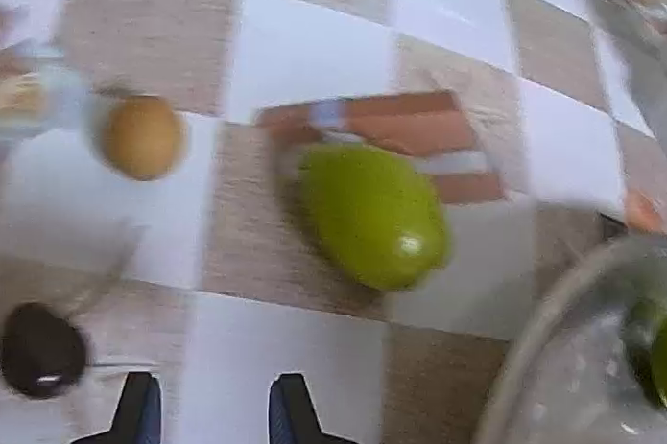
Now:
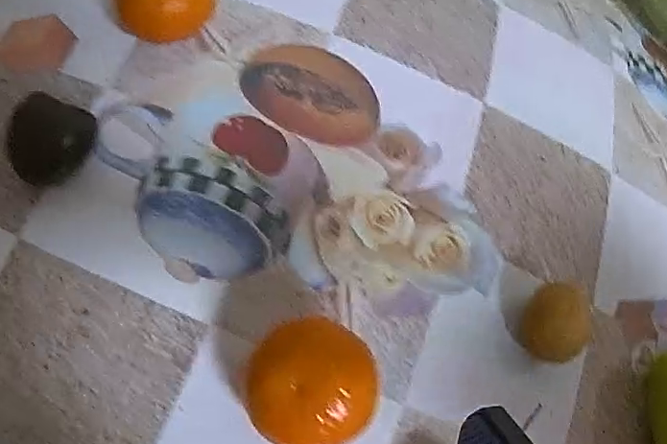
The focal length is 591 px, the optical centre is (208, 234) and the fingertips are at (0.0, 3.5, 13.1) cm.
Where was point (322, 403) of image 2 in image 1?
out of view
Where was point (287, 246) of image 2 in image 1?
out of view
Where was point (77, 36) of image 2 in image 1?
out of view
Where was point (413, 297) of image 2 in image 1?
out of view
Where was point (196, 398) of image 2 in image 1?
out of view
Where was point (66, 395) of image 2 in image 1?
out of view
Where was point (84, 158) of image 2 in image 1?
out of view
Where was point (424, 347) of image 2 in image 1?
[8, 191]
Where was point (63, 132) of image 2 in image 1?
out of view
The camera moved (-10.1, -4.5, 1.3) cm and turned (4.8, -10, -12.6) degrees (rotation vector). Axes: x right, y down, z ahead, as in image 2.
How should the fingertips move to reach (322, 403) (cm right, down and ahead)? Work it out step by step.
Same point in image 1: out of view, so can't triangulate
Depth ≈ 14.3 cm
Right of the camera ≈ 2.9 cm
Down from the camera ≈ 4.3 cm
Offset = (right, down, depth) - fingertips = (2.9, 4.3, 14.3) - (0.0, 3.5, 13.1) = (2.9, 0.8, 1.2) cm
Would the fingertips close on that exact spot? maybe
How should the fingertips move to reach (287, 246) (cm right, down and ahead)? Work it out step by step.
Same point in image 1: out of view, so can't triangulate
Depth ≈ 18.9 cm
Right of the camera = (x - centre x) × depth / focal length = (287 - 208) × 18.9 / 591 = 2.5 cm
Down from the camera = (y - centre y) × depth / focal length = (246 - 234) × 18.9 / 591 = 0.4 cm
Offset = (right, down, depth) - fingertips = (2.5, 0.4, 18.9) - (0.0, 3.5, 13.1) = (2.5, -3.1, 5.8) cm
Would the fingertips close on that exact spot? no
